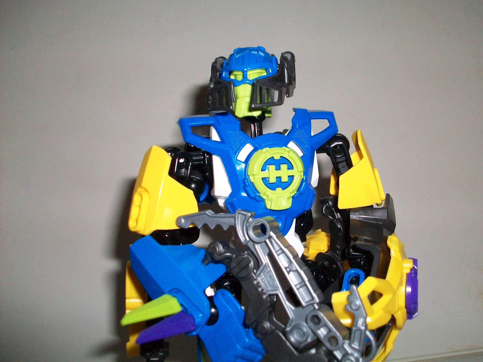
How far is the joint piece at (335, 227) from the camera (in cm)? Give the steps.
Edge pixels: (331, 195), (345, 259)
True size ≈ 3.4 cm
Size in the image = √((345 − 331)² + (259 − 195)²) = 66 px
Focal length ≈ 540 px
Distance from the camera = focal length × true size / size in the image = 540 × 3.4 / 66 = 27.8 cm
